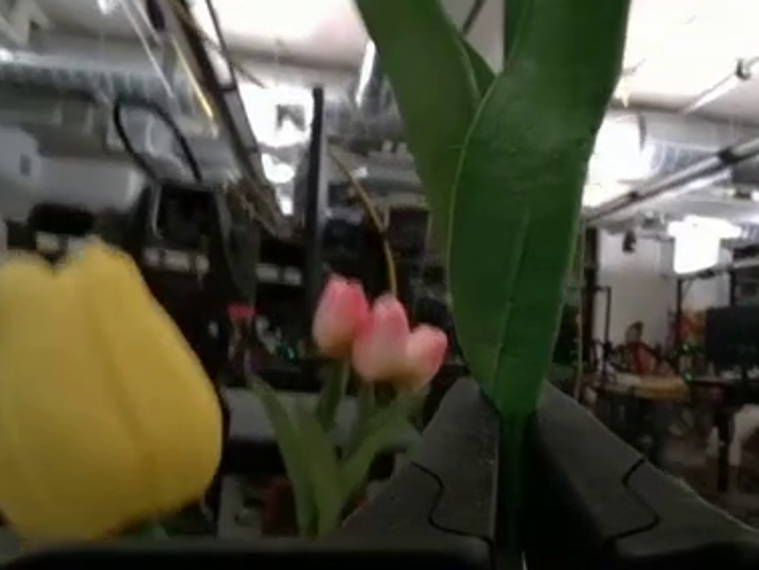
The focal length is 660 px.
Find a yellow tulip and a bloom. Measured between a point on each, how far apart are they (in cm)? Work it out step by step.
Yellow tulip: at (97, 421), depth ≈ 9.8 cm
Bloom: at (343, 303), depth ≈ 38.0 cm
Offset in the image plane ≈ 1.5 cm
Depth offset = 38.0 - 9.8 = 28.2 cm
Straight-line distance = sqrt(offset in the image plane^2 + depth offset^2) = sqrt(1.5^2 + 28.2^2) = 28.2 cm
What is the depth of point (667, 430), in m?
4.843
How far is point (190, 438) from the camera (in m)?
0.107
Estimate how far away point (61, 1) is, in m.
3.933
